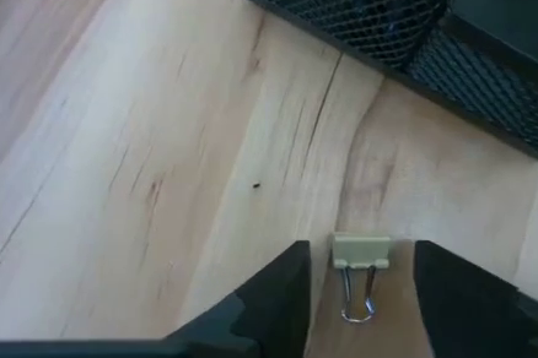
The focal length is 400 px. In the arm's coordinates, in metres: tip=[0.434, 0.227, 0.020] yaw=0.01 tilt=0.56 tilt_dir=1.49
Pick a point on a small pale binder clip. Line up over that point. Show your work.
Small pale binder clip: at (360, 259)
Spot straight below the gripper: (364, 258)
Gap right in the image ≈ -0.001 m
Gap up in the image ≈ 0.000 m
Image right, in the arm's axes = (cos(yaw), sin(yaw)) = (cos(0.01), sin(0.01)) = (1.000, 0.010)
Image up, in the arm's axes = (-sin(yaw), cos(yaw)) = (-0.010, 1.000)
Move = gap right × image right + gap up × image up = -0.001 × (1.000, 0.010) + 0.000 × (-0.010, 1.000) = (-0.001, 0.000) m
Target = tip + move = (0.434, 0.227) + (-0.001, 0.000) = (0.433, 0.227) m
Distance to move = √((-0.001)² + 0.000²) = 0.001 m
Lined up before moving (within 0.02 m)? 0.001 < 0.02, so yes
